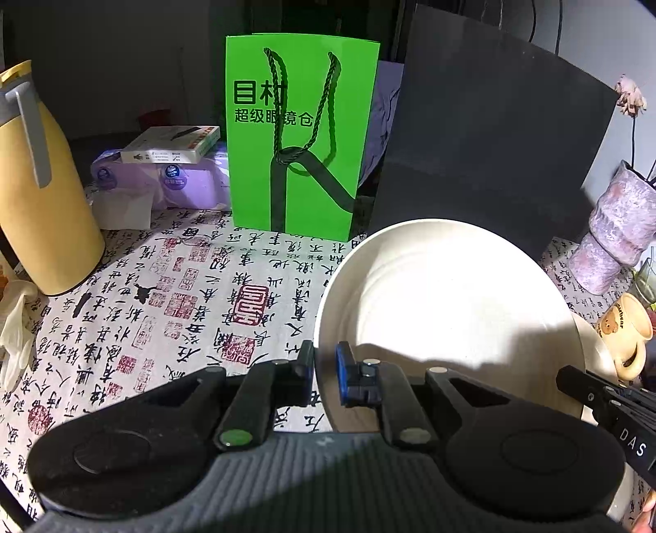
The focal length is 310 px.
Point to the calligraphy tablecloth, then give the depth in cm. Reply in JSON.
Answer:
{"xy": [164, 295], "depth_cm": 34.4}

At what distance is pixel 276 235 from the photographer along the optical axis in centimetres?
44.1

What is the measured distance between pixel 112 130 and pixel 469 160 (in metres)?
3.250

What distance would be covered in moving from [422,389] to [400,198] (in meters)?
0.325

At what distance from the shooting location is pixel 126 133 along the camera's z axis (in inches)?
92.58

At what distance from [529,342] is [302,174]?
31.7 cm

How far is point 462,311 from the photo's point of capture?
20.8 centimetres

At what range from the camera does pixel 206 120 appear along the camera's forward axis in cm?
233.5

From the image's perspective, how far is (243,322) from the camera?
1.093 feet

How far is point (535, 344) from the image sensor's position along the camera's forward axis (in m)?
0.189

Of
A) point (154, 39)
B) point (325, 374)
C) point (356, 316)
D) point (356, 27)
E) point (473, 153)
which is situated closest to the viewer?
point (325, 374)

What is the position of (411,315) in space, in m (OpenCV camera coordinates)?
(0.057, 0.029, 0.202)

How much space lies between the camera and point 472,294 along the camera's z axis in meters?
0.212

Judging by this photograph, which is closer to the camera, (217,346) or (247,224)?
(217,346)

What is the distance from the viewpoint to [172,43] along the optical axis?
1.757 m

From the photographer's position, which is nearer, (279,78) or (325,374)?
(325,374)

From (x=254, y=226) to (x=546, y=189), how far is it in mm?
408

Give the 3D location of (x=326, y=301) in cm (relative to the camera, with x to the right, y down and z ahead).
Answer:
(0.0, 1.6, 17.0)
